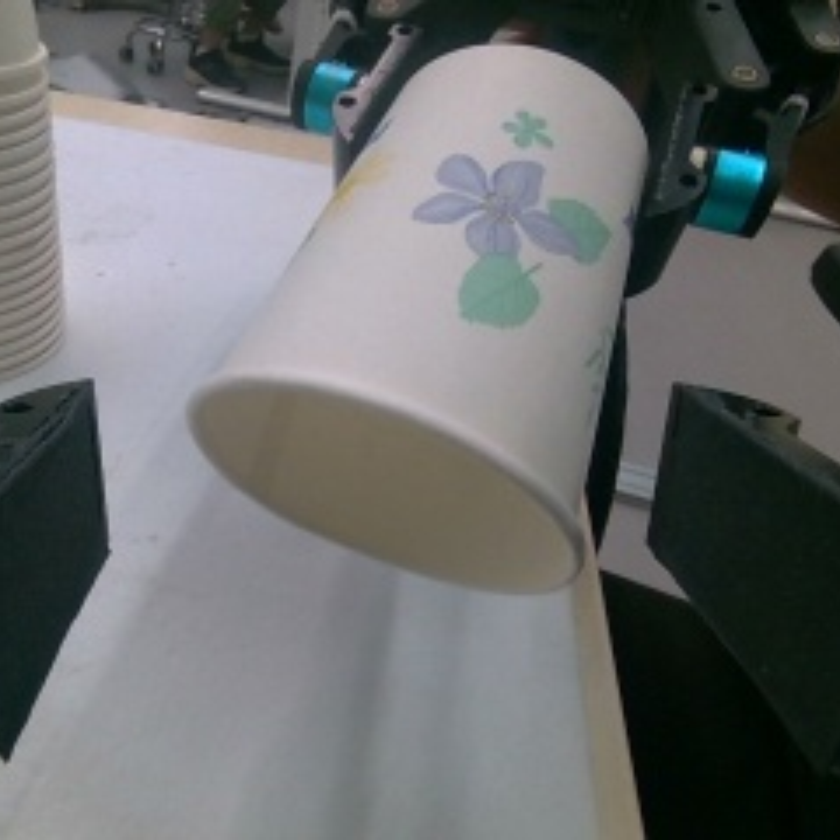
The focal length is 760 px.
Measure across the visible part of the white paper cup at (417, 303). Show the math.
Real span ≈ 5.0 cm
Edge pixels: (285, 282), (610, 335)
Span in the image = √((610 − 285)² + (335 − 282)²) = 329 px
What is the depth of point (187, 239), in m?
0.376
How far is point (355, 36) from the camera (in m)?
0.174
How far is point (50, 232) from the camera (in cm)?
25.9
